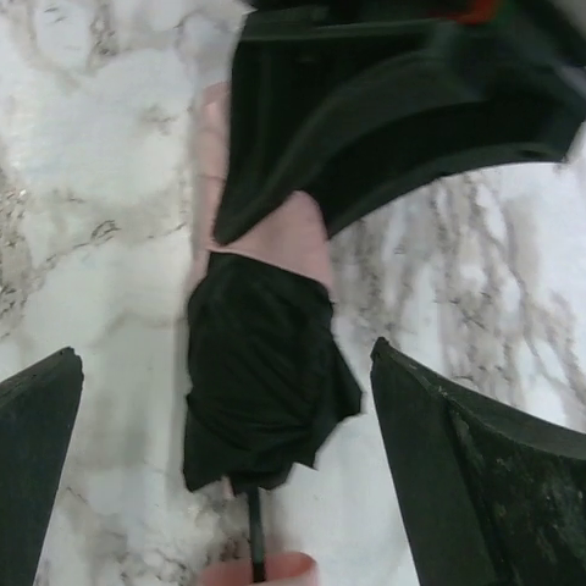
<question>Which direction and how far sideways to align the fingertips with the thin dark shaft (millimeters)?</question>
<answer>11 right</answer>
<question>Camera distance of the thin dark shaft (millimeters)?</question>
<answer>201</answer>
